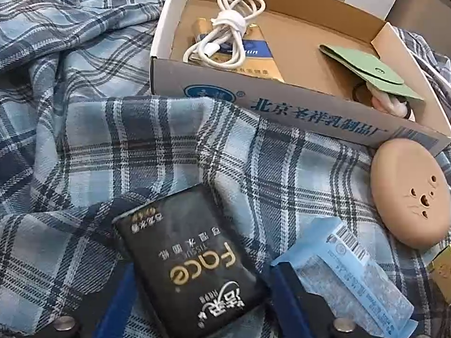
If you're looking at the black tissue pack in the image and want to look at the pale blue packet at (x=333, y=265) next, which way do you shift your gaze, left or right? Format: JSON
=> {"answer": "right"}
To pan the camera from the pale blue packet at (x=333, y=265) toward the black tissue pack, which way should it not turn, right or left? Format: JSON
=> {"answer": "right"}
